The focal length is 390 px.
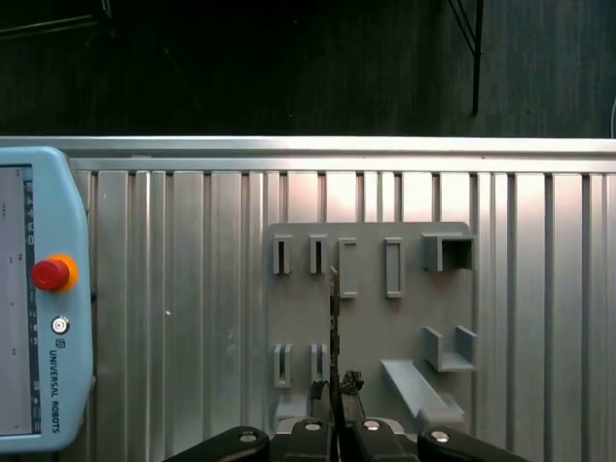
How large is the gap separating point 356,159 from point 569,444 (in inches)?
14.65

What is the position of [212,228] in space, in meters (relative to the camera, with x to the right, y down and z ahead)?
(-0.099, -0.003, 0.400)

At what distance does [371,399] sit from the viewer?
0.391m

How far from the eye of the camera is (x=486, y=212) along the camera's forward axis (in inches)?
15.80

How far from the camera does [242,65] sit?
1.231m

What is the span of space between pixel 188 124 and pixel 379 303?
3.387ft

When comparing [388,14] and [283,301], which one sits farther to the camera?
[388,14]

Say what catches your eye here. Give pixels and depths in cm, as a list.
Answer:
- grey holder plate [368,324]: 39.2 cm
- ribbed metal table [194,291]: 39.8 cm
- light blue teach pendant [47,320]: 36.3 cm

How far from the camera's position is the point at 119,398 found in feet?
1.302

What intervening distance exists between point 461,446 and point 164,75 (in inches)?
53.37

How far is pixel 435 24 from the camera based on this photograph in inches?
48.74

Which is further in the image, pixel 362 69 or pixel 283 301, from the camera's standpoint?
pixel 362 69

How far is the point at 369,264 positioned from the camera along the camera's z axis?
0.392m

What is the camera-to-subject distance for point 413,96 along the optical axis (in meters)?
1.226

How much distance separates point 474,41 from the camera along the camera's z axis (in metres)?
1.135

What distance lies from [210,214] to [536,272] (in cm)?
34.5

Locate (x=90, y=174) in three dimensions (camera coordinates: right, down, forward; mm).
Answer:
(-227, -59, 401)
